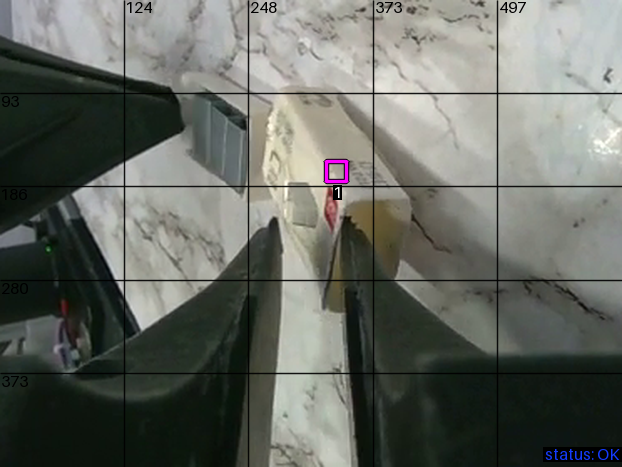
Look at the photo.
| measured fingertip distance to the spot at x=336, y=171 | 1.8cm |
